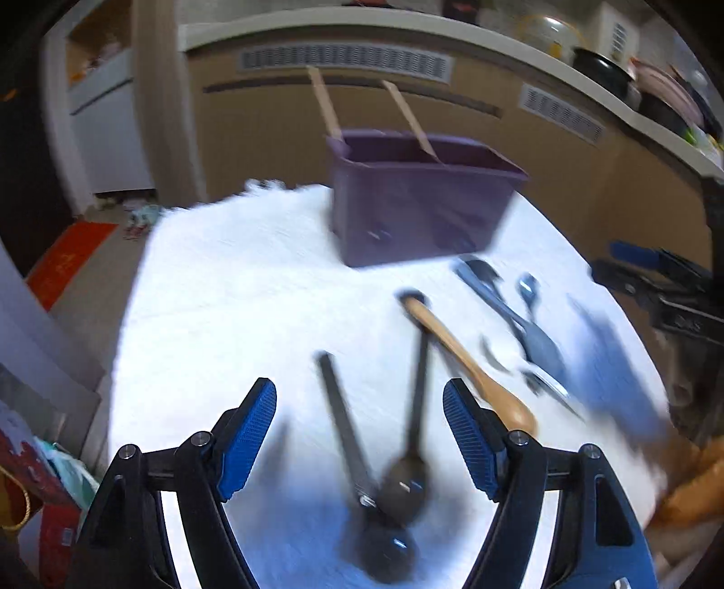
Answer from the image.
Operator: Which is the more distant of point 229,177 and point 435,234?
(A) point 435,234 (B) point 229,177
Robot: (B) point 229,177
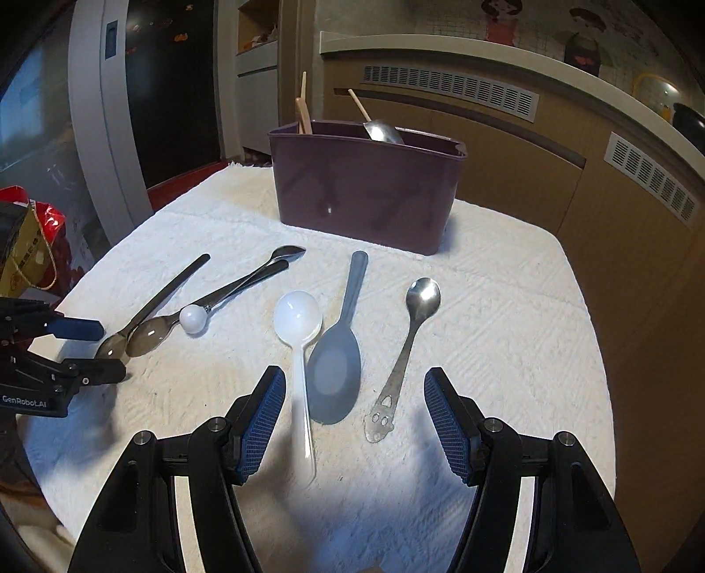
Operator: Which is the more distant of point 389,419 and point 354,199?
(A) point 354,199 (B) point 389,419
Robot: (A) point 354,199
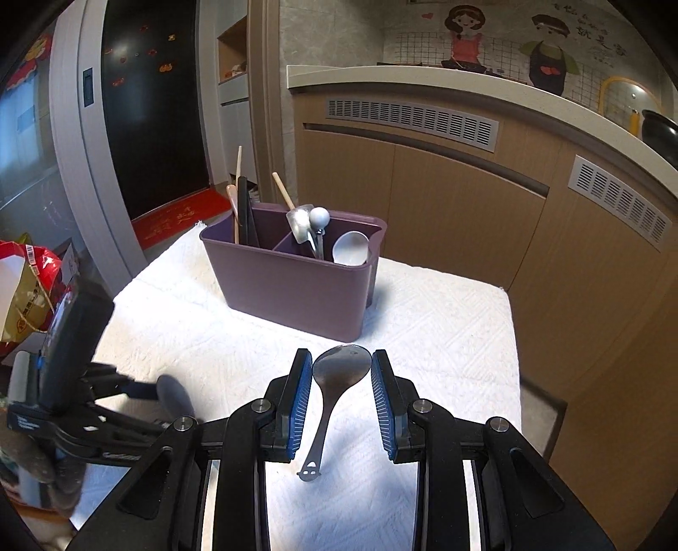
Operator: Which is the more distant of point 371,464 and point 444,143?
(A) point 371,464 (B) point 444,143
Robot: (B) point 444,143
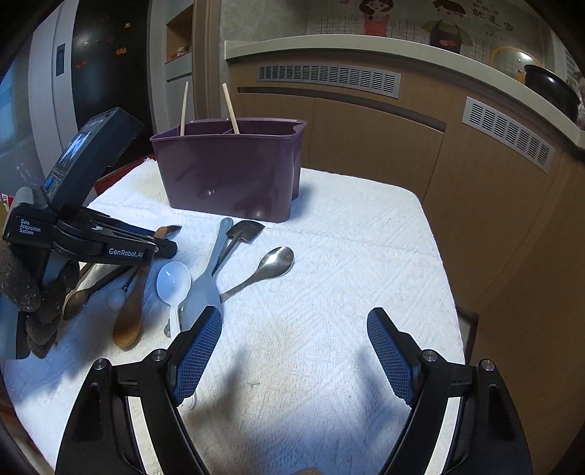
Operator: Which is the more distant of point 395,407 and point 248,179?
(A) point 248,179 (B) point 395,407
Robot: (A) point 248,179
